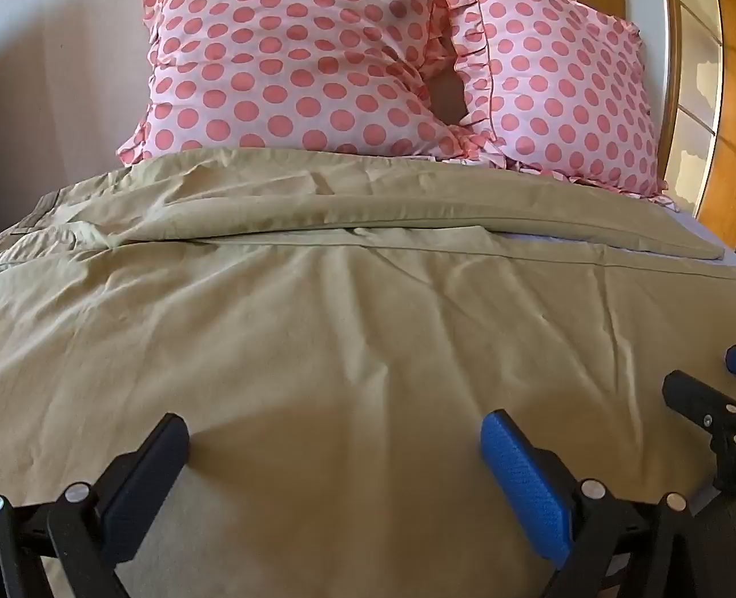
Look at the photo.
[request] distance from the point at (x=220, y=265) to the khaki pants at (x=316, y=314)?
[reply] About 77 mm
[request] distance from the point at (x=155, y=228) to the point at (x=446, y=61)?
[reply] About 519 mm
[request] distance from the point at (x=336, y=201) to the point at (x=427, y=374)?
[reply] About 145 mm
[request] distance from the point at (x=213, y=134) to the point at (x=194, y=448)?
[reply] About 364 mm
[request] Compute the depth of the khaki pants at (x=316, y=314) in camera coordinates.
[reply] About 161 mm
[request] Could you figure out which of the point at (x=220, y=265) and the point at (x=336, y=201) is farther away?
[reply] The point at (x=336, y=201)
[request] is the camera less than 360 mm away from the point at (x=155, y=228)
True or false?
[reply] True
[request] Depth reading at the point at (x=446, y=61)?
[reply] About 472 mm
